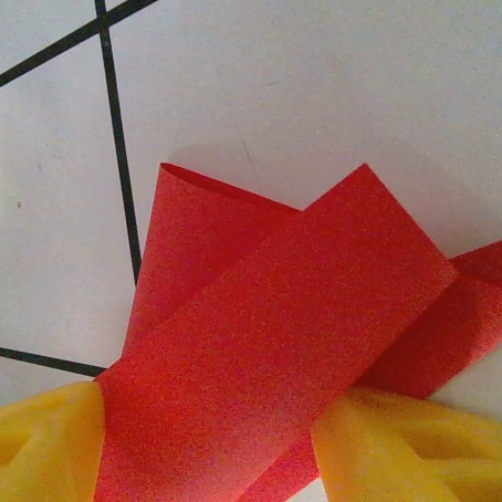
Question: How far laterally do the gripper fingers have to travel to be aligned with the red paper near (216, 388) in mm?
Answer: right 1

